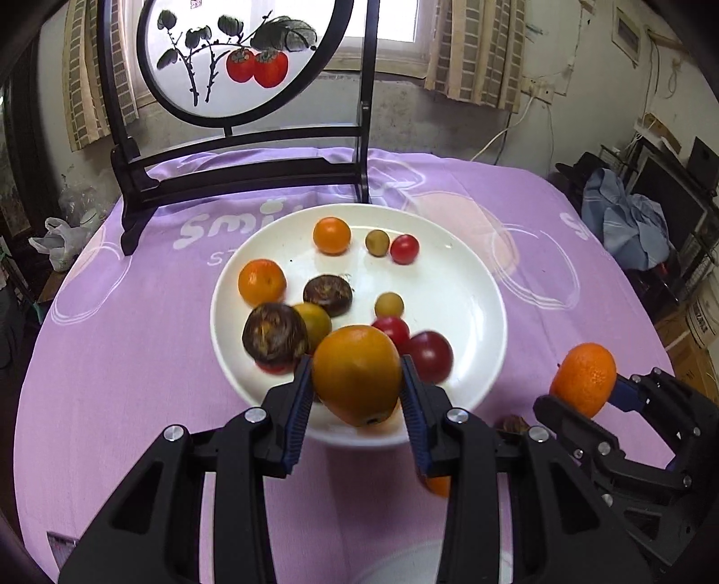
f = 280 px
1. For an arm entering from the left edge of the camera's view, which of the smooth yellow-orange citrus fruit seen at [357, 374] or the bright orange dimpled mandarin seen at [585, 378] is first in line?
the smooth yellow-orange citrus fruit
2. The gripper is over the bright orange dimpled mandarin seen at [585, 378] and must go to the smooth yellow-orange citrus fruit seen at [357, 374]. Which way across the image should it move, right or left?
left
